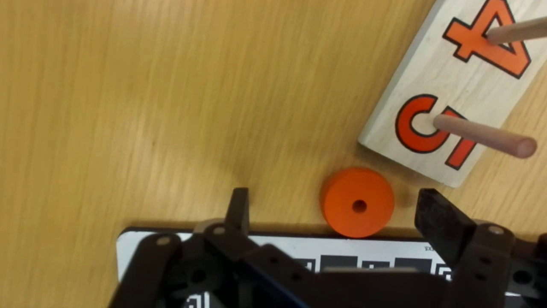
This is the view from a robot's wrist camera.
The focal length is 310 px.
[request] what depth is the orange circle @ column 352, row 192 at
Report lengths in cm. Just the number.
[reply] 15.5
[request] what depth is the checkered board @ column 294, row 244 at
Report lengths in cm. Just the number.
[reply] 16.8
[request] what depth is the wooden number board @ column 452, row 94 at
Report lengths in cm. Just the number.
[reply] 14.0
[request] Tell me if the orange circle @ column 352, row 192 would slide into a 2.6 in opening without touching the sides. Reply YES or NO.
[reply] YES.
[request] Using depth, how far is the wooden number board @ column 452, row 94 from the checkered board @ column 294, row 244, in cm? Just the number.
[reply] 10.5
